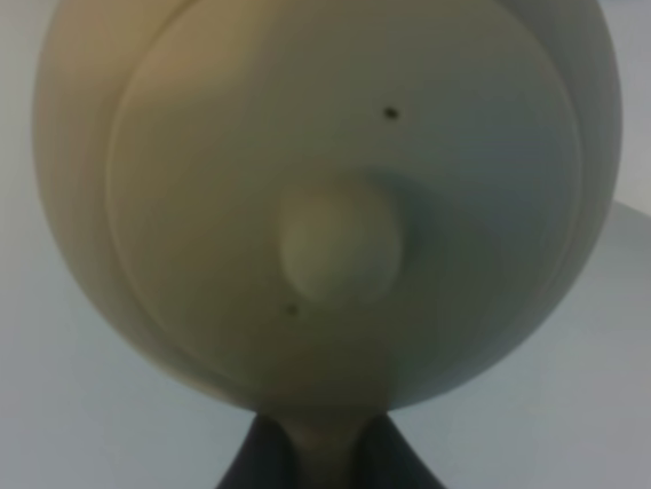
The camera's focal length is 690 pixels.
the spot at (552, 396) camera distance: 34.6 centimetres
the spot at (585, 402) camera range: 34.8 centimetres
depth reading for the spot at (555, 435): 35.0 centimetres
